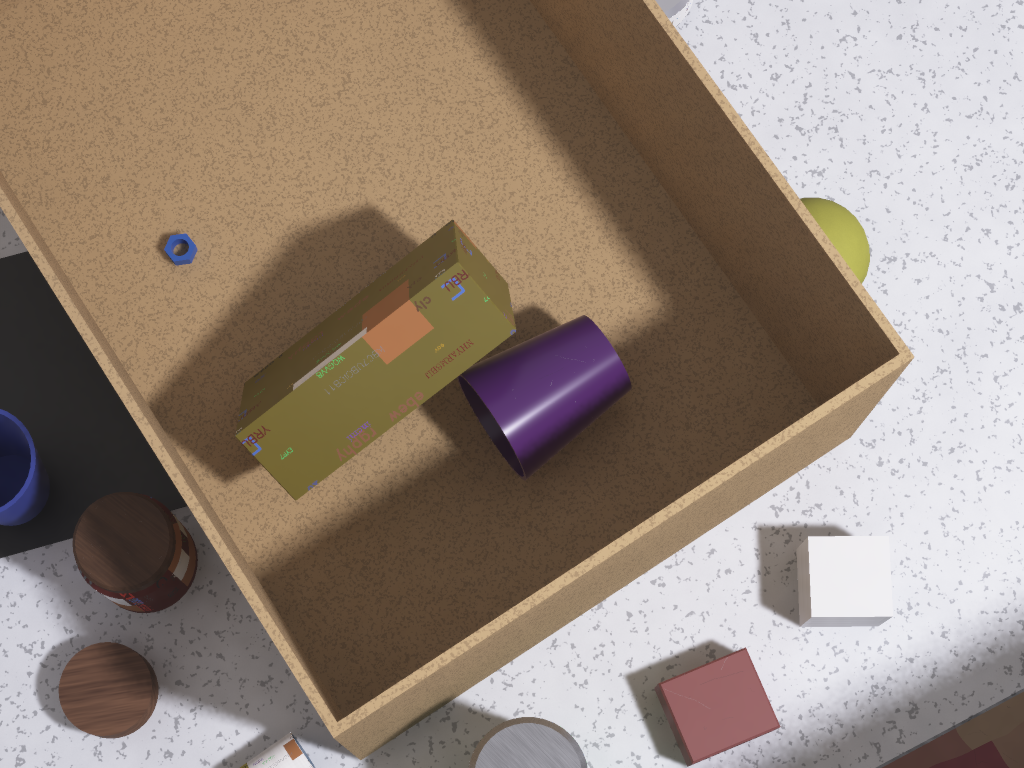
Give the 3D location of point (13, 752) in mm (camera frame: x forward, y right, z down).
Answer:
(1322, -331, 244)

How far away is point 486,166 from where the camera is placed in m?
1.42

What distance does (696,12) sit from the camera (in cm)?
145.2

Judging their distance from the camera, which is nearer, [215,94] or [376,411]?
[376,411]

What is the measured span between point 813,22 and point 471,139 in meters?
0.27

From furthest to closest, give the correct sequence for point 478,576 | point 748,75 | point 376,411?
point 748,75 → point 478,576 → point 376,411

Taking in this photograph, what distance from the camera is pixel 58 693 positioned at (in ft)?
4.37

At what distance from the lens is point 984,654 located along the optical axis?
4.398 feet

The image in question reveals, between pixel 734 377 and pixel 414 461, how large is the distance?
229mm

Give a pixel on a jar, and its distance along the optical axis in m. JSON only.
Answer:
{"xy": [135, 552], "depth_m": 1.257}

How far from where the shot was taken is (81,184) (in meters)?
1.41

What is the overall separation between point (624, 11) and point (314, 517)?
1.306ft

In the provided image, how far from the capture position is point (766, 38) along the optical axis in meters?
1.45

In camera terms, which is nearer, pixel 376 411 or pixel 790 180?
pixel 376 411

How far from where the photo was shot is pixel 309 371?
1.26 m

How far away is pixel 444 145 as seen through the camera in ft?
4.67

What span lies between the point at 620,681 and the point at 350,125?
43.8 cm

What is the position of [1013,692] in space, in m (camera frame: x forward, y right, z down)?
(1.335, 0.336, 0.207)

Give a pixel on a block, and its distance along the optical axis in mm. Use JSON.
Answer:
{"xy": [716, 706], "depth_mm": 1295}
